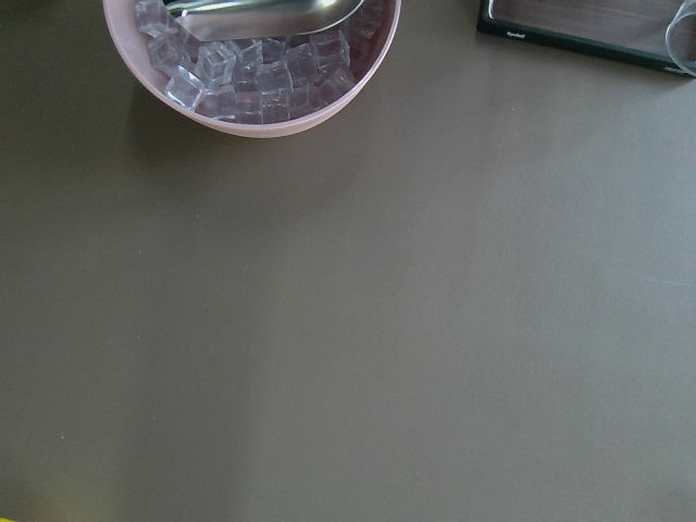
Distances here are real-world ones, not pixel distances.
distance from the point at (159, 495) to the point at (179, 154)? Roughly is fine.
27 centimeters
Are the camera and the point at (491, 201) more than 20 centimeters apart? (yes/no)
yes
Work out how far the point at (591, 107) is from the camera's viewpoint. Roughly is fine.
45 centimeters
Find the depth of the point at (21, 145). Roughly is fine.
41 centimeters
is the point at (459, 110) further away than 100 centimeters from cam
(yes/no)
no
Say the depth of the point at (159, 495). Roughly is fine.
39 centimeters
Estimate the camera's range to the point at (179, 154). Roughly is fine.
42 centimeters
